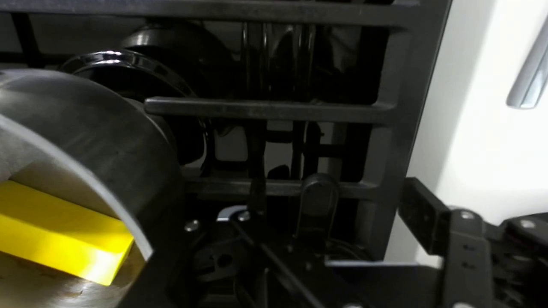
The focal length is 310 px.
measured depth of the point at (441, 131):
8 inches
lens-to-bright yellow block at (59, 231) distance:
7 inches
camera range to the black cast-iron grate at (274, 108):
7 inches
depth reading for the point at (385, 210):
8 inches
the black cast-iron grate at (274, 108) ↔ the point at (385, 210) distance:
4 inches
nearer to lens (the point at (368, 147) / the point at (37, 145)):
the point at (37, 145)
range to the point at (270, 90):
9 inches
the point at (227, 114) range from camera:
7 inches
